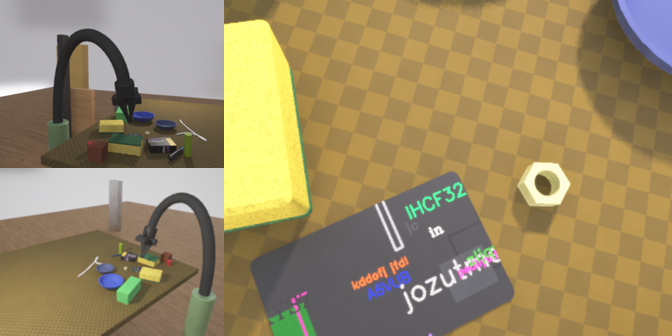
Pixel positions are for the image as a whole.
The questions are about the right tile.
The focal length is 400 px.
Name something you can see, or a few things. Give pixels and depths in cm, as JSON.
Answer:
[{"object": "nut", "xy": [553, 179], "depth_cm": 16.3}, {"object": "card", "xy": [379, 284], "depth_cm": 14.7}]

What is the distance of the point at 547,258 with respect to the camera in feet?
0.525

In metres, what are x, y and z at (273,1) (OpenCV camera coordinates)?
(-0.076, -0.073, 0.165)

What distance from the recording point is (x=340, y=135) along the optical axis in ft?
0.517

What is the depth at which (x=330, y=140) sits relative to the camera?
6.16 inches

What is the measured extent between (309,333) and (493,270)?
7.1 centimetres

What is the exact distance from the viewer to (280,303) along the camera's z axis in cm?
14.0

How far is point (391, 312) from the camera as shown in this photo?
146 millimetres

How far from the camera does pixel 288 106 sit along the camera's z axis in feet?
0.441

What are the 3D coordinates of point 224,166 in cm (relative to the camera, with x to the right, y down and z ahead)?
(-6.6, 0.0, 11.2)

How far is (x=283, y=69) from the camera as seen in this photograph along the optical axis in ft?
0.456

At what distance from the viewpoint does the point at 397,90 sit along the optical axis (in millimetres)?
165
